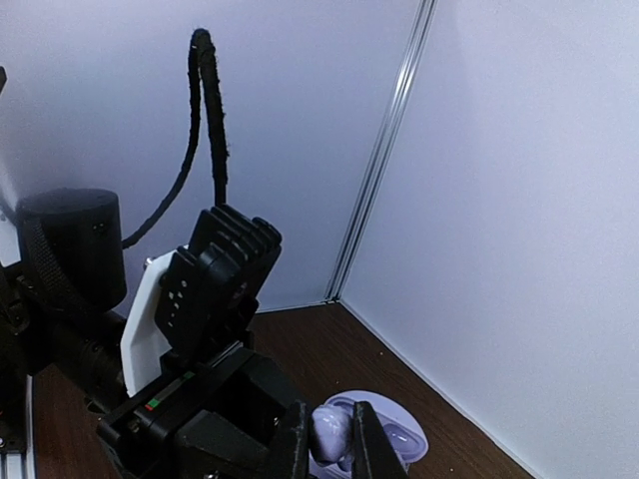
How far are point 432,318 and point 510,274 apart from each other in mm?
199

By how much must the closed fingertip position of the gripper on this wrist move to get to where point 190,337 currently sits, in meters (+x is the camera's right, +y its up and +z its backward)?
(-0.047, 0.020, -0.014)

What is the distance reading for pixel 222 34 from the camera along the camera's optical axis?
47.8 cm

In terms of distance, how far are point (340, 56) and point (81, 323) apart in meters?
0.66

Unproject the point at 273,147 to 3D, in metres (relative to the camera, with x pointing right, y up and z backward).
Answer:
(-0.100, 0.175, -0.638)

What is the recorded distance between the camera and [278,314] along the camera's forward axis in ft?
2.43

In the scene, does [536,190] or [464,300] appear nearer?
[536,190]

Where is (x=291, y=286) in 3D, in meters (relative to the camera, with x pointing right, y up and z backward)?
(-0.082, -0.122, -0.829)

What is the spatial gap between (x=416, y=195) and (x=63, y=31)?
2.434ft

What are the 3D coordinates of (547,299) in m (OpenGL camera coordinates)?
(0.389, -0.109, -0.496)

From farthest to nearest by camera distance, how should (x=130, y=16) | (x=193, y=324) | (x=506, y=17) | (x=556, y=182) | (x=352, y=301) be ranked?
(x=352, y=301) > (x=506, y=17) > (x=556, y=182) > (x=130, y=16) > (x=193, y=324)

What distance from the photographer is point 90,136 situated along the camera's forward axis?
429 millimetres

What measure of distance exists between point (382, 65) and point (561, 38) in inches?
15.64

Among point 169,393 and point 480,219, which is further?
point 480,219

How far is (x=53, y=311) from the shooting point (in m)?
0.14

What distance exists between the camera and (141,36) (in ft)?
1.33

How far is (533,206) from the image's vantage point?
523 mm

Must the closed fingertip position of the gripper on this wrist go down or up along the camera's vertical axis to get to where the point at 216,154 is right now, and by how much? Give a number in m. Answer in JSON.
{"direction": "up", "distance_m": 0.086}

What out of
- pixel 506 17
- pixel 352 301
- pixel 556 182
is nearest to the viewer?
pixel 556 182

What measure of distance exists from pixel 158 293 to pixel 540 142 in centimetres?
63.0

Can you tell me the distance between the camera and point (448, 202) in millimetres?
665

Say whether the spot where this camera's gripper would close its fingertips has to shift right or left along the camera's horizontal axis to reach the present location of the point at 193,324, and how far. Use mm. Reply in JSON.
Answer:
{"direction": "left", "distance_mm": 44}

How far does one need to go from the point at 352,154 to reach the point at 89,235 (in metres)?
0.68

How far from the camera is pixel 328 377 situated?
1.951ft

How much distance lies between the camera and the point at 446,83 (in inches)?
26.02

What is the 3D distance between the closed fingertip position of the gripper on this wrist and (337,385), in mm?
538

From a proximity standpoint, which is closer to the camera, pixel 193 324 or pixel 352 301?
pixel 193 324
